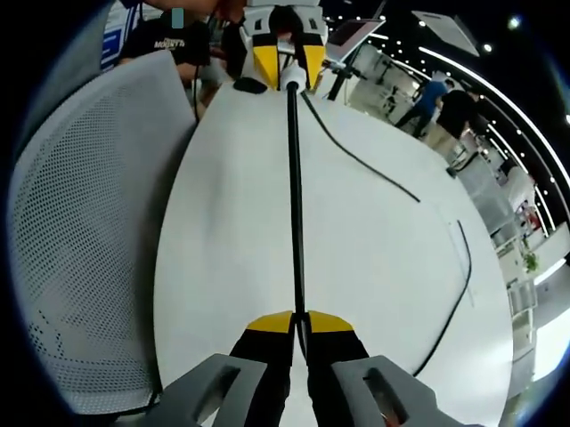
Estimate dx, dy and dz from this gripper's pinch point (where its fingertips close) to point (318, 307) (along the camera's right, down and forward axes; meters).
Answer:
(0.022, 0.027, 0.054)

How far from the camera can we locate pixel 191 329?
13.0cm

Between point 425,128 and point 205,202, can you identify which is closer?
point 205,202

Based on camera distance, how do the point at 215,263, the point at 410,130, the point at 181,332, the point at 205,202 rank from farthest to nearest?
1. the point at 410,130
2. the point at 205,202
3. the point at 215,263
4. the point at 181,332

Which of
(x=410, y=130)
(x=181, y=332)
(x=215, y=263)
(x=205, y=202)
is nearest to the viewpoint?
(x=181, y=332)

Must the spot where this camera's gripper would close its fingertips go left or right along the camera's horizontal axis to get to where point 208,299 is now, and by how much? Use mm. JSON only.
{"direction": "left", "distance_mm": 81}

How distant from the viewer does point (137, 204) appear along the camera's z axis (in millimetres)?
165

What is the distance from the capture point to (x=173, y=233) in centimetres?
17.1

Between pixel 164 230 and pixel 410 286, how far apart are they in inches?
13.02

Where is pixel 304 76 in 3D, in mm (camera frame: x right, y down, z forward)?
(8, -106, 107)

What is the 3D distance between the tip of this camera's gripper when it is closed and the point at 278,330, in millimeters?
48

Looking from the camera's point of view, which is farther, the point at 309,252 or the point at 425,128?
the point at 425,128

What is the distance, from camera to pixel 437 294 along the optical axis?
0.240 metres

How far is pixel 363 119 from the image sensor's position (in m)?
0.559

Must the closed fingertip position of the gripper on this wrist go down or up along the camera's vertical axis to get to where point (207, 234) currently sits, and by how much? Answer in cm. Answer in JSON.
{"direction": "up", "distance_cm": 4.8}

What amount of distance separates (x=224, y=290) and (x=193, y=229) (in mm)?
74

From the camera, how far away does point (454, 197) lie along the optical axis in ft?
1.741

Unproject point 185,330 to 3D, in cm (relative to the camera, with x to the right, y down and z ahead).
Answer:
(-9.5, 9.7, 12.7)

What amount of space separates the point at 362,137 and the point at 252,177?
1.177ft

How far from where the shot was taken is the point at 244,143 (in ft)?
0.935

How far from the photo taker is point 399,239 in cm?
27.5

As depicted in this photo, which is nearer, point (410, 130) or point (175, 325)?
point (175, 325)

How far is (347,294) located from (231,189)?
0.189 metres

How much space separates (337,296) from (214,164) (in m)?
0.235

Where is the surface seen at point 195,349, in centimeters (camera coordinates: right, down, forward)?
(-8.5, 11.2, 12.1)

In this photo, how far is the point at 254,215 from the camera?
21.6 centimetres

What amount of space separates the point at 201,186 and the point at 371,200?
0.266 m
